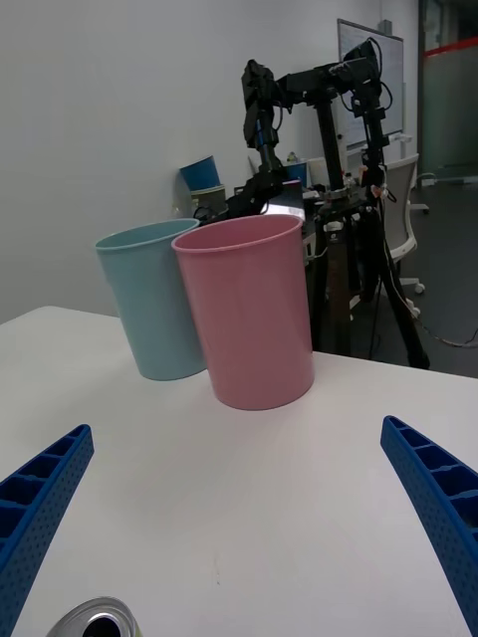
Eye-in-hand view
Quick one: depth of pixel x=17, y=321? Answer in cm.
101.9 cm.

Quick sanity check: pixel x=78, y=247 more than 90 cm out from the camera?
Yes.

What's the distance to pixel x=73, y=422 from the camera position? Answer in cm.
55.9 cm.

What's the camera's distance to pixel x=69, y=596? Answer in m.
0.326 m.

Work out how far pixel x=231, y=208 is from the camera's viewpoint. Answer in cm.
80.1 cm.

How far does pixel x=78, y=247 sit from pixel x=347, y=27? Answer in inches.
108.0 in.

